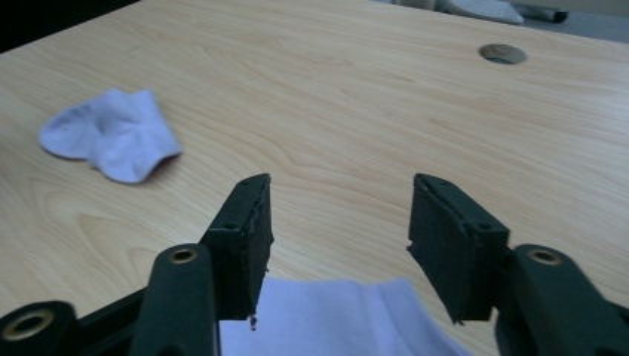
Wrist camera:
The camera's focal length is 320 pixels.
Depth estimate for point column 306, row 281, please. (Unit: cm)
18.5 cm
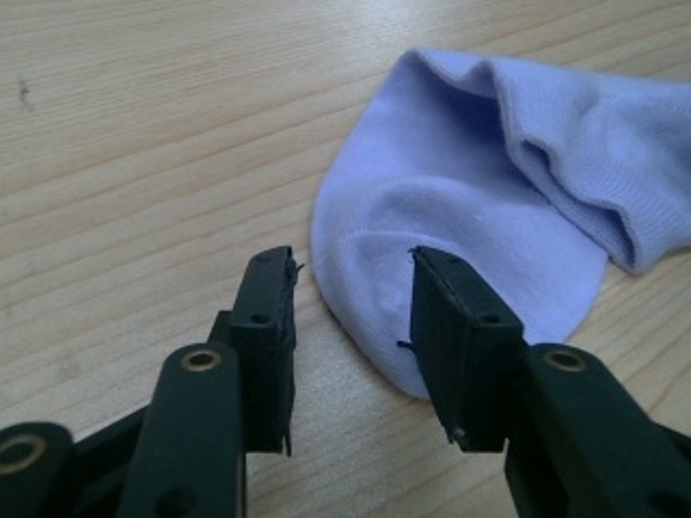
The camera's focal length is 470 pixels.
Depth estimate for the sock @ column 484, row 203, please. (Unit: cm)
11.3 cm
